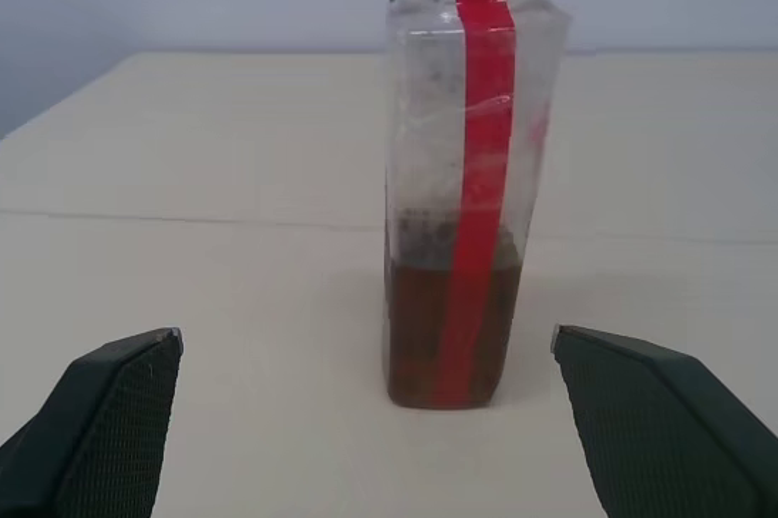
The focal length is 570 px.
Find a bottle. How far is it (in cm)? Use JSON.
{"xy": [475, 32], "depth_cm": 13.6}
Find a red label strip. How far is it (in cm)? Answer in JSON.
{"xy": [482, 4], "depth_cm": 13.8}
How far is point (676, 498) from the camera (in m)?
0.069
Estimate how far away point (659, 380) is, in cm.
7.3
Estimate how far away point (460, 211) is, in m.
0.163
